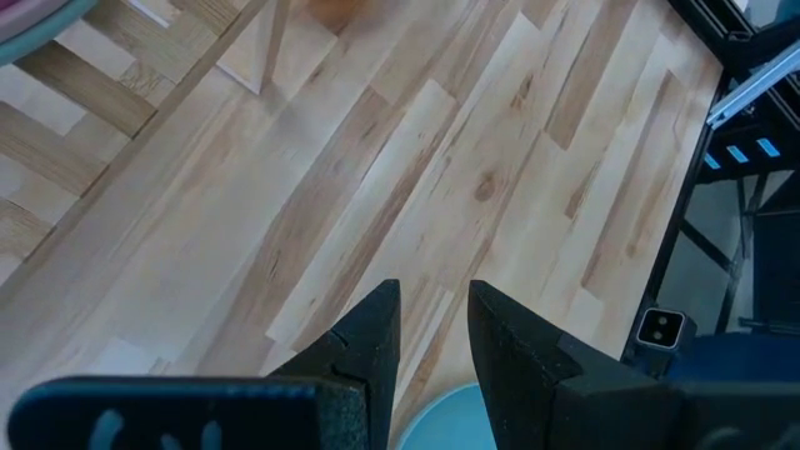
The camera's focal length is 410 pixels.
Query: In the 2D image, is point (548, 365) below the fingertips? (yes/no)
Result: yes
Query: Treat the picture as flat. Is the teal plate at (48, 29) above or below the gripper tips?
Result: above
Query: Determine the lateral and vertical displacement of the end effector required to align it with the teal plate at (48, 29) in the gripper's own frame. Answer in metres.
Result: left by 0.118 m, up by 0.071 m
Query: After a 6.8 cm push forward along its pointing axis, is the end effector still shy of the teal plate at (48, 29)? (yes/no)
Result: no
